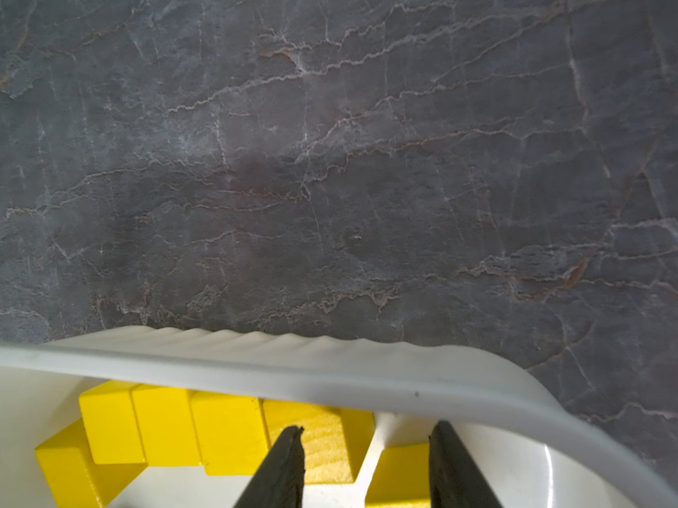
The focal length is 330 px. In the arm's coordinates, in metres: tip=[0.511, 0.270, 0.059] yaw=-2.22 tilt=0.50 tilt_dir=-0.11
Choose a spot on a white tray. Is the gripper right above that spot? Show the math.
White tray: pixel (307, 377)
Spot straight below the gripper: (392, 391)
Offset right in the picture: about -0.006 m
Offset up in the picture: about 0.028 m
Picture right, in the arm's axes = (cos(yaw), sin(yaw)) = (cos(-2.22), sin(-2.22)) = (-0.605, -0.797)
Picture up, in the arm's axes = (-sin(yaw), cos(yaw)) = (0.797, -0.605)
Move = offset right * picture right + offset up * picture up = -0.006 * (-0.605, -0.797) + 0.028 * (0.797, -0.605) = (0.026, -0.012) m
Goal = tip + move = (0.511, 0.270) + (0.026, -0.012) = (0.537, 0.258) m
Length of the move = sqrt(0.026^2 + (-0.012)^2) = 0.029 m
Lined up (within 0.02 m)? 0.029 >= 0.02, so no
